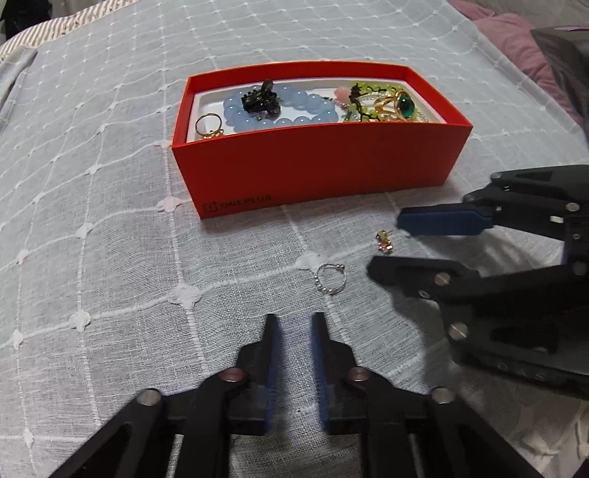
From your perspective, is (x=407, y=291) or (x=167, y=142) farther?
(x=167, y=142)

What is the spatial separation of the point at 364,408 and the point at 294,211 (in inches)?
4.71

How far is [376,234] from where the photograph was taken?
0.154m

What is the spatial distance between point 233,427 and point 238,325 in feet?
0.206

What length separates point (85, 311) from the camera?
0.120 metres

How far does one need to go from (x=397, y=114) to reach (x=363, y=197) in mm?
62

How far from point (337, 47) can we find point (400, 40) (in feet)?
0.573

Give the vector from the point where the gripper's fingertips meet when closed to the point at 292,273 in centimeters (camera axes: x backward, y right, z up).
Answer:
(-0.9, -0.1, 2.1)

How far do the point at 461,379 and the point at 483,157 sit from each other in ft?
0.654

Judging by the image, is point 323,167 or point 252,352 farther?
point 323,167

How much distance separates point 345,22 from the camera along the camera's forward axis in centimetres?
44.8

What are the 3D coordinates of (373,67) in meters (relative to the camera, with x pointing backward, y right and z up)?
(-0.175, 0.063, 0.144)

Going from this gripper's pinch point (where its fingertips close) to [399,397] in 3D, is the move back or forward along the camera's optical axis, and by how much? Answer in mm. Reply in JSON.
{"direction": "back", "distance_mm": 62}

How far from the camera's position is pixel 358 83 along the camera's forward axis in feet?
0.577

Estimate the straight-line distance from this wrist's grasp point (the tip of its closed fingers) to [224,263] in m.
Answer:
0.047

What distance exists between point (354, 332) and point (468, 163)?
0.182 metres

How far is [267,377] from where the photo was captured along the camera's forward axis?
0.082 meters

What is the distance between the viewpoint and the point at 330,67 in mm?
172

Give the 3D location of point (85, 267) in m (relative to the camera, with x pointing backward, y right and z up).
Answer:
(-0.135, -0.135, -0.013)

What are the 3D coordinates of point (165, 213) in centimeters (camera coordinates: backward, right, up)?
(-15.9, -8.3, 2.1)

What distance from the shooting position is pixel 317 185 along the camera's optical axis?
0.518 ft

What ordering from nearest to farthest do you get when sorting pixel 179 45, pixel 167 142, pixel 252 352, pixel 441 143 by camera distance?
1. pixel 252 352
2. pixel 441 143
3. pixel 167 142
4. pixel 179 45

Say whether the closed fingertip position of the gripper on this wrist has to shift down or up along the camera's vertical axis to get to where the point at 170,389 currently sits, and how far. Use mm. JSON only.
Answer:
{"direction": "down", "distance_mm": 33}

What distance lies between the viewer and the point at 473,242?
0.494ft

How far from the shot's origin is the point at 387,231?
0.511ft

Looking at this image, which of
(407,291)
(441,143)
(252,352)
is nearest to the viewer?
(252,352)

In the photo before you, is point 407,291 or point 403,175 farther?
point 403,175
